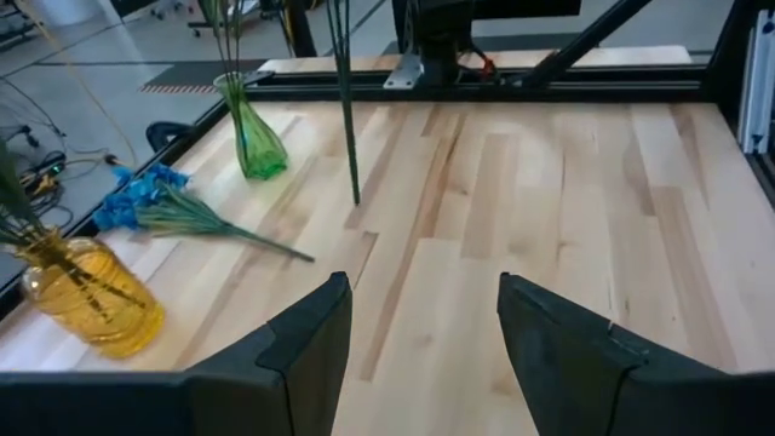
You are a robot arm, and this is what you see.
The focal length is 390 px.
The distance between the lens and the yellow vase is 31 cm.
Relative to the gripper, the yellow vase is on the left.
